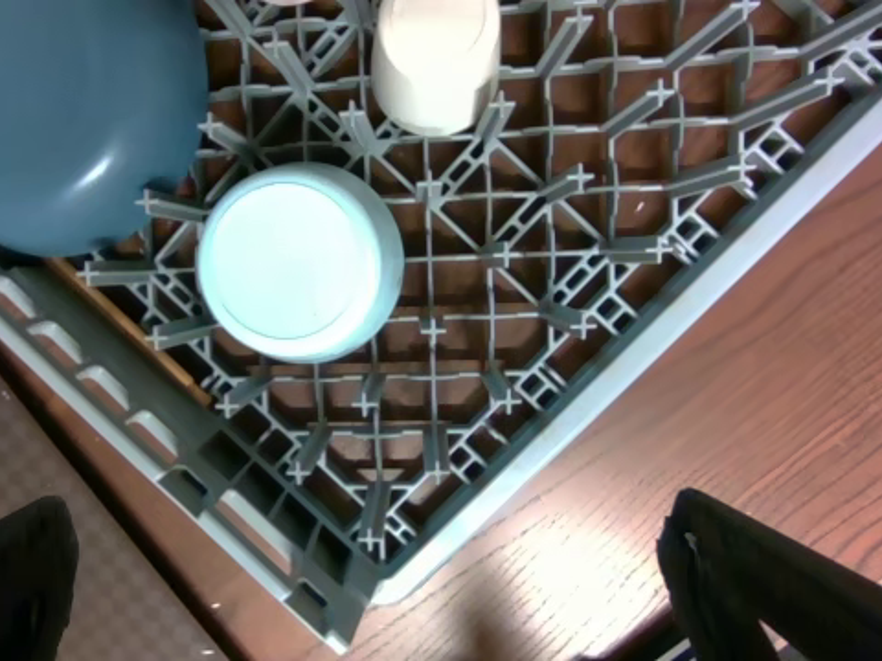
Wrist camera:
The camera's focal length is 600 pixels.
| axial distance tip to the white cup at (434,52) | 9.4 inches |
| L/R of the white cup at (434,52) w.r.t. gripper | Right |
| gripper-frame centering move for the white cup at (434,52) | Right 1.4 inches and up 2.9 inches |
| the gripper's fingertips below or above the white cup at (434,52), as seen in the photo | Below |
